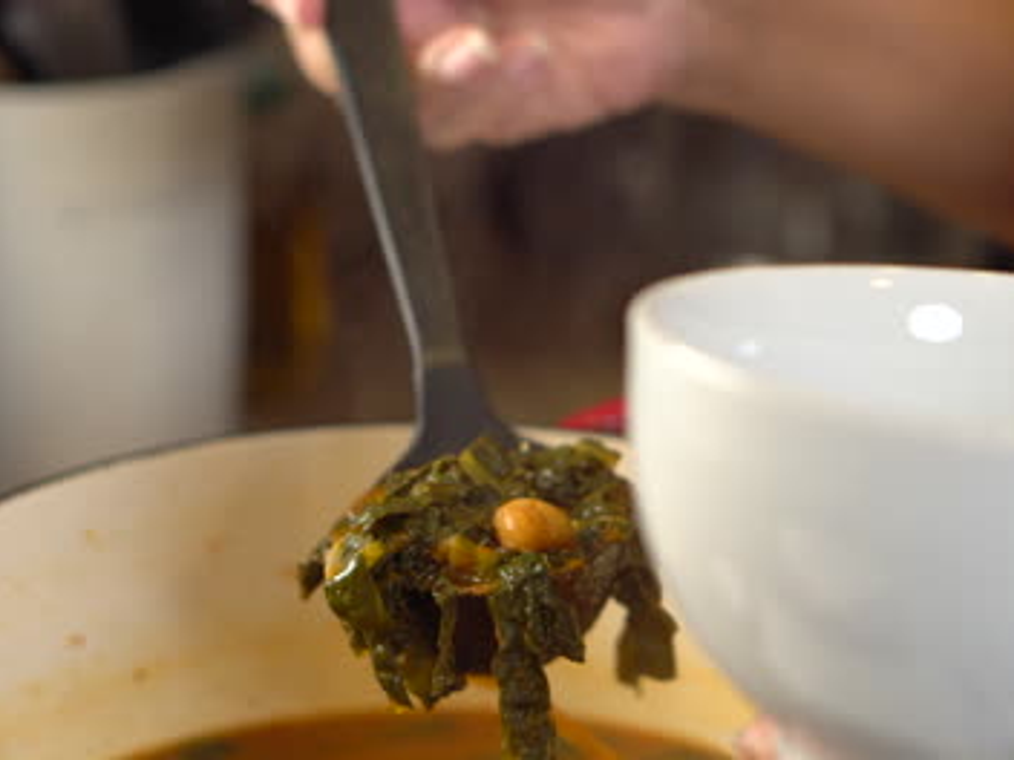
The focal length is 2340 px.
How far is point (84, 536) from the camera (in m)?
0.44
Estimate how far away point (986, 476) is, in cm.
29.3
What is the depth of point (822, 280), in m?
0.35
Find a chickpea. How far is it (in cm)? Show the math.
Position in the image: (531, 525)
Edges: (494, 519), (574, 534)
Size in the image = sqrt((574 - 494)^2 + (534 - 519)^2) = 81 px
Real size: about 1.4 cm
Distance from the camera = focal length * real size / size in the image = 2340 * 1.4 / 81 = 40.4 cm
